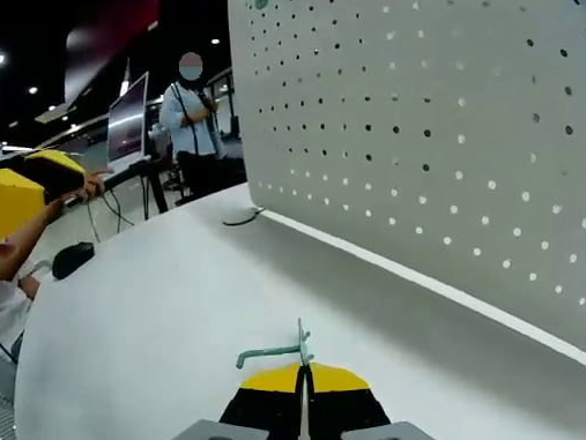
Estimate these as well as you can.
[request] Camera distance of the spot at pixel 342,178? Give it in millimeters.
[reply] 225 millimeters.
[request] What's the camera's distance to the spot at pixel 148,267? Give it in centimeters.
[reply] 26.6 centimeters.
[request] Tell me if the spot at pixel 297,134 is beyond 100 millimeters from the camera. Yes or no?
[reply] Yes.
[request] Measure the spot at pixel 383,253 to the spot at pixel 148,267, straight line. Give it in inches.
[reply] 10.7 inches.
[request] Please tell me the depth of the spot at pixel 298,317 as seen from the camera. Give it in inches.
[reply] 6.9 inches.
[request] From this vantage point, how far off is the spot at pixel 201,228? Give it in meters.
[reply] 0.353 meters.
